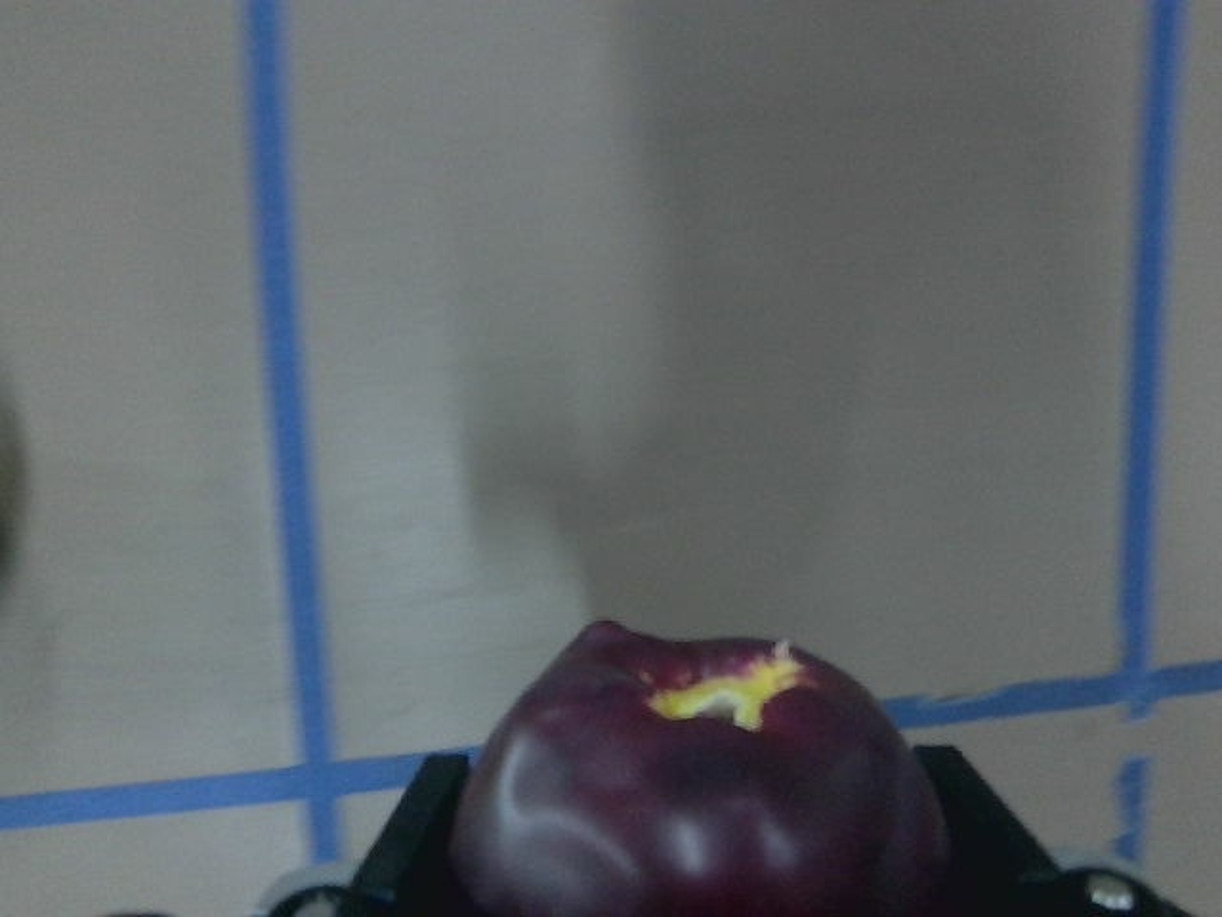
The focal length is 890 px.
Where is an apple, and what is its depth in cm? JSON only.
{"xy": [663, 778], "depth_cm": 12.4}
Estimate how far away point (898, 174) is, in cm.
23.5
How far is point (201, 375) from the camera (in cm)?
23.3
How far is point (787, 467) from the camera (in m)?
0.25
